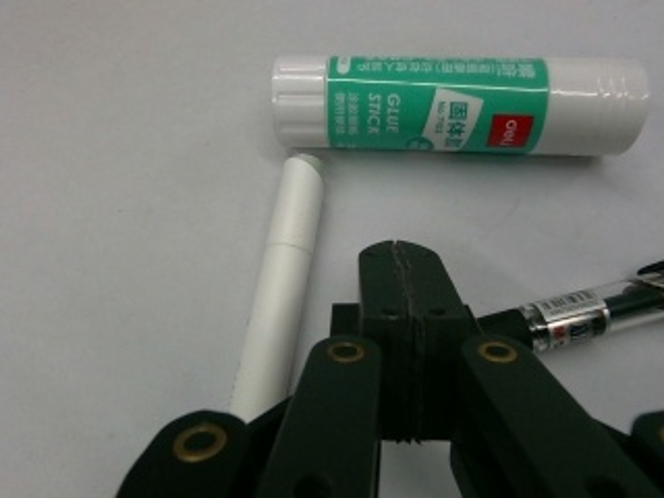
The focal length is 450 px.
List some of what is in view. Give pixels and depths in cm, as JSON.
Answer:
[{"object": "white pen", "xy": [287, 270], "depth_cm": 11.4}]

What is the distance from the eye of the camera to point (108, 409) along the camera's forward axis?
0.115 metres

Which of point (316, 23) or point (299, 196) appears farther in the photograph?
point (316, 23)

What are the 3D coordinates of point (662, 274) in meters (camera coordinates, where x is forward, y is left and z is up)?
(0.111, -0.085, -0.007)

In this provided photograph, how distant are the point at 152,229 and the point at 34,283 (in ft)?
0.115

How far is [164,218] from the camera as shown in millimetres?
134

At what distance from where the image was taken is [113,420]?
11.4cm

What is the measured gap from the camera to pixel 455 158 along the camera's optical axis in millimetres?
134

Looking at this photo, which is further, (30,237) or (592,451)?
(30,237)

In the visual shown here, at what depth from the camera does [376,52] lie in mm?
151

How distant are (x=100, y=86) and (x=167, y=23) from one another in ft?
0.108

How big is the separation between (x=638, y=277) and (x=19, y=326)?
6.52 inches

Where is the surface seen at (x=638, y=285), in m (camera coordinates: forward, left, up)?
(0.108, -0.076, -0.009)

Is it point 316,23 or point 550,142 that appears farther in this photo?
point 316,23

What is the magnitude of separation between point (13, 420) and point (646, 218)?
6.93 inches

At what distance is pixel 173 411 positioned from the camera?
0.114 meters

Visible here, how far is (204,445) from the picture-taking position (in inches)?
2.18

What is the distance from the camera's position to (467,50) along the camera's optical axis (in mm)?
149
